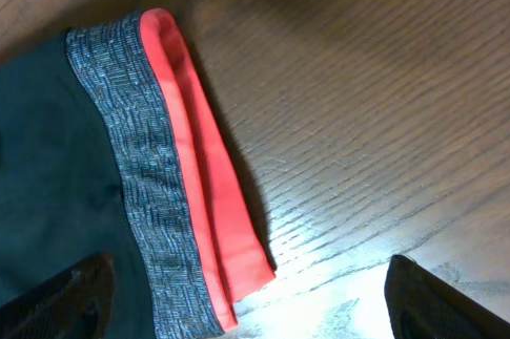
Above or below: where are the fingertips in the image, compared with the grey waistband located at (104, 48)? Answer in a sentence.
In the image, the fingertips are below the grey waistband located at (104, 48).
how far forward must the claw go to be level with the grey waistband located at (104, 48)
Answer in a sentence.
Ignoring sideways offset, the grey waistband located at (104, 48) is ahead of the fingertips along the gripper's axis by 8.8 cm.
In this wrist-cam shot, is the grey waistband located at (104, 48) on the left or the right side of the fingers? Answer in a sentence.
Relative to the gripper, the grey waistband located at (104, 48) is on the left.
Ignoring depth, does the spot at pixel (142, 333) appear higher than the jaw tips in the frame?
No.
